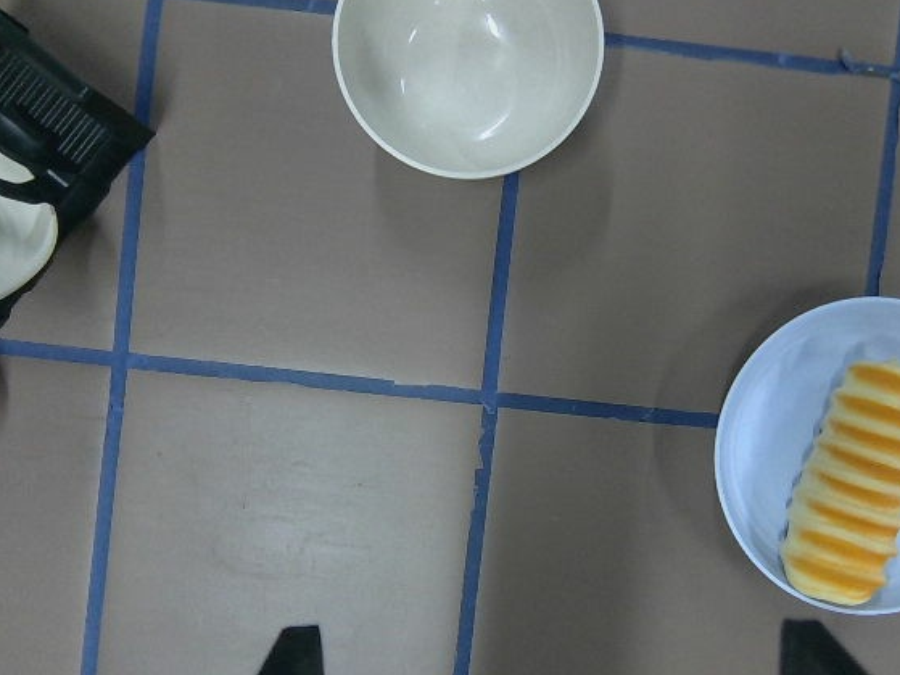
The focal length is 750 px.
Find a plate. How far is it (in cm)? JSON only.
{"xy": [776, 403], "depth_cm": 48.8}
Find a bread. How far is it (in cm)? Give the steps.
Position in the image: (855, 487)
Endpoints: (823, 600), (892, 361)
Size in pixels = √((892 - 823)² + (600 - 361)²) = 249 px
True size ≈ 15.1 cm
Depth = focal length × true size / size in pixels = 750 × 15.1 / 249 = 45.5 cm
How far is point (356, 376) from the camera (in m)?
0.48
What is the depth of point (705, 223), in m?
0.49
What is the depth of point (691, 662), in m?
0.49
